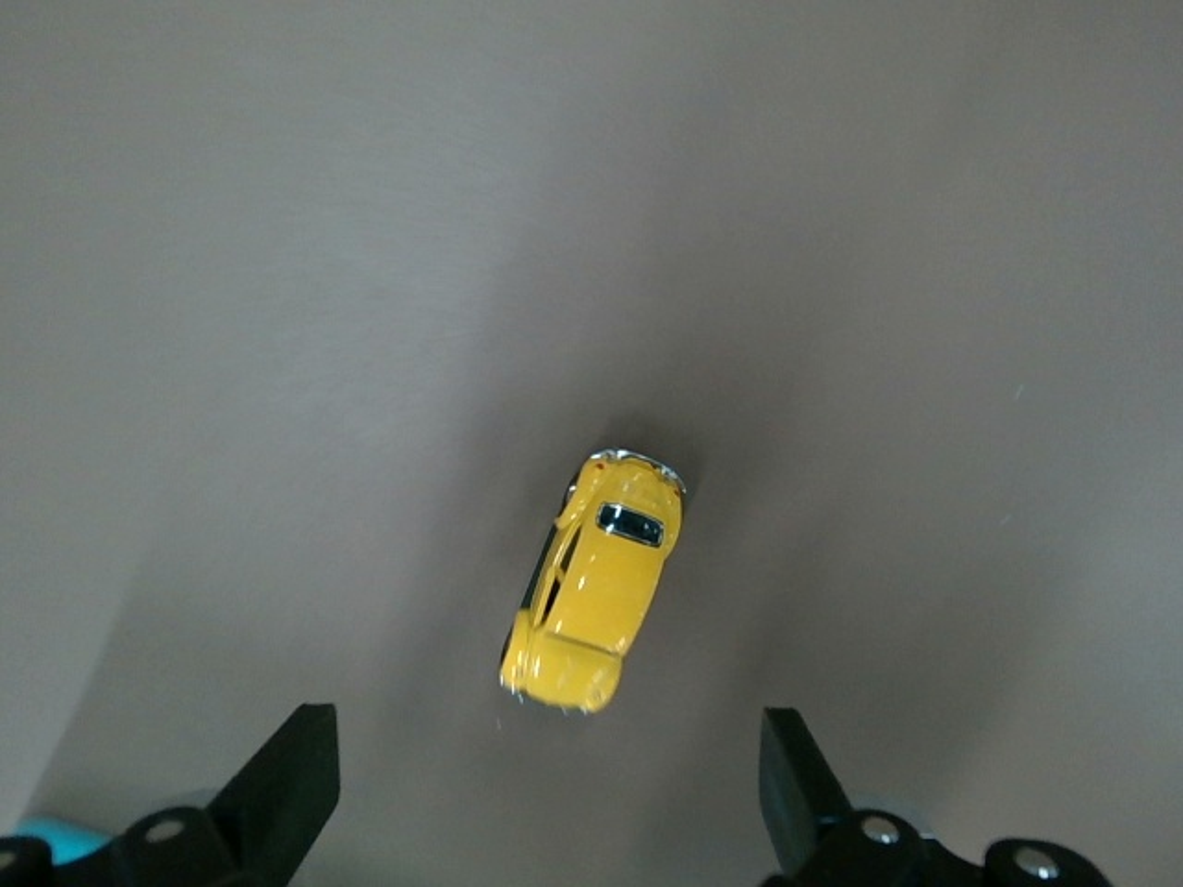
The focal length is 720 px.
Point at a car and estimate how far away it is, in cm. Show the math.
Location: (596, 583)
Opposite edges: (545, 702), (646, 456)
Size in the image = sqrt((646 - 545)**2 + (702 - 456)**2) = 266 px
True size ~ 9.9 cm
Depth = focal length * true size / size in the image = 720 * 9.9 / 266 = 26.8 cm
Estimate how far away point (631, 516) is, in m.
0.263
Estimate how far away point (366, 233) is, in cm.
26.5
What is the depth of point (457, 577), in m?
0.293
